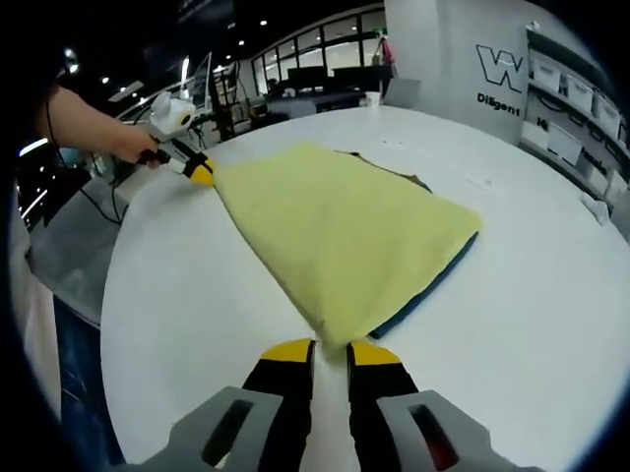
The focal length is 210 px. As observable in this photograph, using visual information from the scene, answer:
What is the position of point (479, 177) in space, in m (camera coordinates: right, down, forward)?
(0.265, -0.120, 0.276)

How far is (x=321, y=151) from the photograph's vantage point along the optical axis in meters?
0.356

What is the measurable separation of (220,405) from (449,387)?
0.414ft

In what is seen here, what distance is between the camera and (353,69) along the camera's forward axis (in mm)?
2320

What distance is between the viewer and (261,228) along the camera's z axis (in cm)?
21.2

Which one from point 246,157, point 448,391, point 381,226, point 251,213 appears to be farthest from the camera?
point 246,157

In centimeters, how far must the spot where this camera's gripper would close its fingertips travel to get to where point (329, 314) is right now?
1.5

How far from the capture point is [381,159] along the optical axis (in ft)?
1.062

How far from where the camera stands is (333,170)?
293 mm

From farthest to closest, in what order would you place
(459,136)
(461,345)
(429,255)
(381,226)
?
(459,136) > (381,226) > (429,255) > (461,345)

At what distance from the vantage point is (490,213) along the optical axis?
205 mm

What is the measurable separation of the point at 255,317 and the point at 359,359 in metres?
0.089

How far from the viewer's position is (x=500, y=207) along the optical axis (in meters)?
0.214

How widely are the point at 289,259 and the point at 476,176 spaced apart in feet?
1.104

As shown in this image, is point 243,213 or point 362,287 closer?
point 362,287

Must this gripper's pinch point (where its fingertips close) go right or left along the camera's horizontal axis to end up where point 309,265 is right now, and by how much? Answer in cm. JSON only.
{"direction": "left", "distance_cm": 2.5}

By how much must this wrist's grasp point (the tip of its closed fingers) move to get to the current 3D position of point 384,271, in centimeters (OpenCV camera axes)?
(3.1, -3.6, 2.1)

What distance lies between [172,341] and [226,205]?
0.192m

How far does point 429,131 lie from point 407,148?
0.234 meters

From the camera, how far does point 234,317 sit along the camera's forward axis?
5.66 inches

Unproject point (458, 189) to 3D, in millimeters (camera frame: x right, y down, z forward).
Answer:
(188, -82, 248)

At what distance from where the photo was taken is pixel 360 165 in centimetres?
29.8

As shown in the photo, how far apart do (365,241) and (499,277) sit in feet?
0.440

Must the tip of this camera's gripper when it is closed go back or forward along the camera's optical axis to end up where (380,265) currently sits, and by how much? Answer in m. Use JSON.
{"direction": "forward", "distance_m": 0.026}

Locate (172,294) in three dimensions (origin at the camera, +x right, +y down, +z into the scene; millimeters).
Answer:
(-152, 48, 161)

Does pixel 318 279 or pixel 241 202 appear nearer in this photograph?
pixel 318 279

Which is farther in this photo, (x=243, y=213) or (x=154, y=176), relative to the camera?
(x=154, y=176)
